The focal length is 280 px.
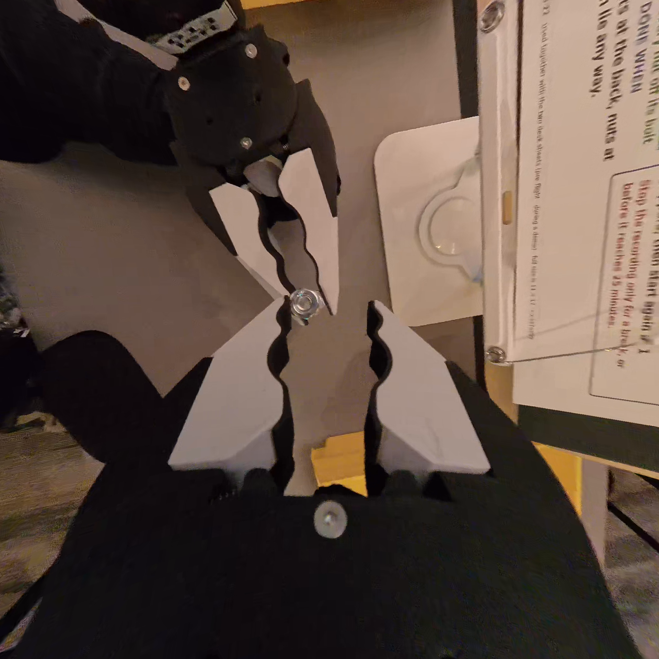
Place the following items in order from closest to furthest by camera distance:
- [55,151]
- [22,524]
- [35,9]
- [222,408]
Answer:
[222,408], [35,9], [55,151], [22,524]

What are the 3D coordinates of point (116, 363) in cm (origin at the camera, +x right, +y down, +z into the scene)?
(-27.8, 4.4, 36.1)

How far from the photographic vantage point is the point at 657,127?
130mm

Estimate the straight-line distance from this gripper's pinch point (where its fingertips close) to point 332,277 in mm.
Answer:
36

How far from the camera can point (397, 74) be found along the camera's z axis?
0.302 meters

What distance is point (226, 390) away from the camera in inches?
3.18

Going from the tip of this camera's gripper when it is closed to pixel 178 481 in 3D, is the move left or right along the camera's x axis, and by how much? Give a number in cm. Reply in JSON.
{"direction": "left", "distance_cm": 3.2}

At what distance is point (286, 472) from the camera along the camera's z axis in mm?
409

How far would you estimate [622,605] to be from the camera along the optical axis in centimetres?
141.1

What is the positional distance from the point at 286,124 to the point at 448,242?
243mm

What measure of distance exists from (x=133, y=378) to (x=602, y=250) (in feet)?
1.557

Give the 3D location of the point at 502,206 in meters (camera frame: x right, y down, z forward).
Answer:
(0.104, -0.074, 0.166)

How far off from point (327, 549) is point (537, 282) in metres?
0.195

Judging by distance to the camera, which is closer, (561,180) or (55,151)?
(561,180)

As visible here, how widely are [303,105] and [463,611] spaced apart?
20.5 cm

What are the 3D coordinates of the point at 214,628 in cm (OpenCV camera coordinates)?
(-1.6, 4.1, 3.8)

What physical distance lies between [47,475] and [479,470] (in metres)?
1.939

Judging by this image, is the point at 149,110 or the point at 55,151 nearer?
the point at 149,110

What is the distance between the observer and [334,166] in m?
0.163

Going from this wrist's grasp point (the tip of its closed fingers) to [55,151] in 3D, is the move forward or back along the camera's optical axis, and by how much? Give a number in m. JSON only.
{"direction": "forward", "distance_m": 0.161}

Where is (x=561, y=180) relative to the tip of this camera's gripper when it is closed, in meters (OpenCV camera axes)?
(0.130, -0.069, 0.003)

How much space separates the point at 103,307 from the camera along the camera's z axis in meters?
0.361

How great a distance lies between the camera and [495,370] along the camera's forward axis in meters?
0.213

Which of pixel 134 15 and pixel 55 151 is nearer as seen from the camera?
pixel 134 15

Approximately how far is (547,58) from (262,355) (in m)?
0.212

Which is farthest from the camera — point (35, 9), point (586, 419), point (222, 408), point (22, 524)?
point (22, 524)

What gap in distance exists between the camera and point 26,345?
338 millimetres
